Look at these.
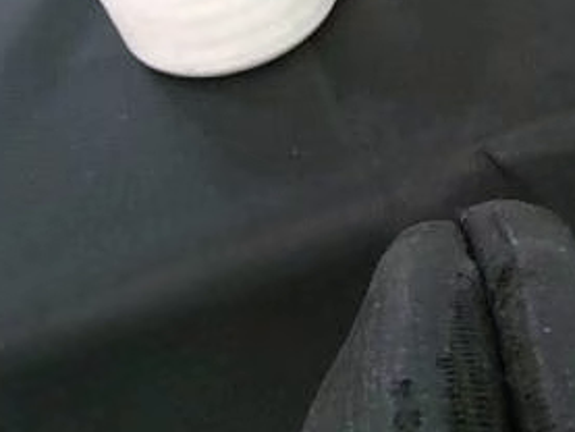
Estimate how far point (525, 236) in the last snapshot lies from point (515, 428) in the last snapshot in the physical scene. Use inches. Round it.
approx. 1 inch
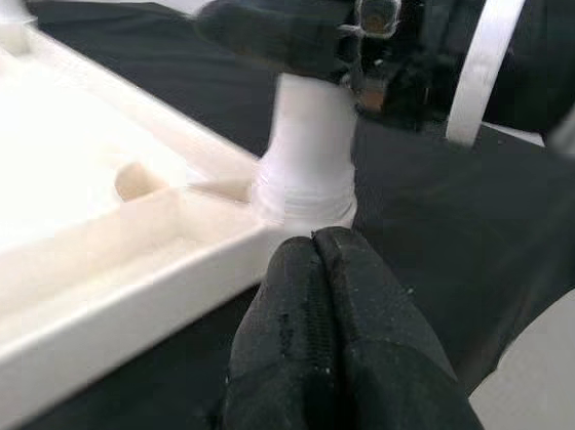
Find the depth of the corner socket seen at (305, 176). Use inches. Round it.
approx. 8 inches
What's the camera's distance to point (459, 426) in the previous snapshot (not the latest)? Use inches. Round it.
approx. 2 inches
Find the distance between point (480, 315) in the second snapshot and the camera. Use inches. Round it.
approx. 10 inches
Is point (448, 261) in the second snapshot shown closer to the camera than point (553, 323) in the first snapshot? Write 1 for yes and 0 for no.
0
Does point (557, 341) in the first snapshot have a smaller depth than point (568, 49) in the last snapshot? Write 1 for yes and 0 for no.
1
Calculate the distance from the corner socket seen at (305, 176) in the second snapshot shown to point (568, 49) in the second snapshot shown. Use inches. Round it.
approx. 5 inches
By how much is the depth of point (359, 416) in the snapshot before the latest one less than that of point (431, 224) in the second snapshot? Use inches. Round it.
9 inches
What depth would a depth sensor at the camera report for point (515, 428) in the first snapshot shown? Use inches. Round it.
approx. 2 inches
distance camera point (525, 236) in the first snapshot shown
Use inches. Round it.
approx. 3 inches
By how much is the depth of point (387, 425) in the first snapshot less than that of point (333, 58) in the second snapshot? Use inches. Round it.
3 inches
